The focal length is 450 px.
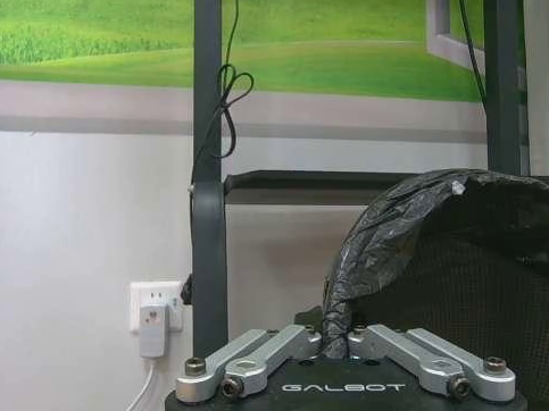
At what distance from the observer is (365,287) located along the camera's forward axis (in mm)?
181

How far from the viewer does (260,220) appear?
81.2 cm

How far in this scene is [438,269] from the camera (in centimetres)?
28.0

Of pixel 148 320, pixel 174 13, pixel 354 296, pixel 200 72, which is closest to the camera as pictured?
pixel 354 296

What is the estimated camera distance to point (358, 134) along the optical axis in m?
0.847

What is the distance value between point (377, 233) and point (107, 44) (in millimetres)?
745

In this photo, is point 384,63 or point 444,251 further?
point 384,63

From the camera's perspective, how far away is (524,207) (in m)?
0.253

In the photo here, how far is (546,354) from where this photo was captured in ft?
0.893

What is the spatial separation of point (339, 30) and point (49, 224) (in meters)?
0.623

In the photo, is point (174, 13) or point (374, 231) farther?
point (174, 13)

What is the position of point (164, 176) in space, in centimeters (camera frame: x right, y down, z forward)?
(-19.1, -5.0, 79.6)

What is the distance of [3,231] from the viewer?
757 millimetres

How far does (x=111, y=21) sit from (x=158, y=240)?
388 mm

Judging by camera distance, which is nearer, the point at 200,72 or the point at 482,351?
the point at 482,351

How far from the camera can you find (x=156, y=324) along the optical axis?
741mm

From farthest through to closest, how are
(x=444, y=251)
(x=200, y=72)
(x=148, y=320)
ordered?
(x=148, y=320)
(x=200, y=72)
(x=444, y=251)

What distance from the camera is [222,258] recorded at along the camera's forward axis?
0.533m

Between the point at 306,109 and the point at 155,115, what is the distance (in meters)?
0.270

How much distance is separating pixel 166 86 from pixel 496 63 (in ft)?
1.912

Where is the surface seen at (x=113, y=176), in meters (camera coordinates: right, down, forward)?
(-0.274, -0.049, 0.784)

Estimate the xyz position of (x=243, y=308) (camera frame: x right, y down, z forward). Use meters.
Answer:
(-0.054, 0.184, 0.798)

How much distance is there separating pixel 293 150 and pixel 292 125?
0.046 metres
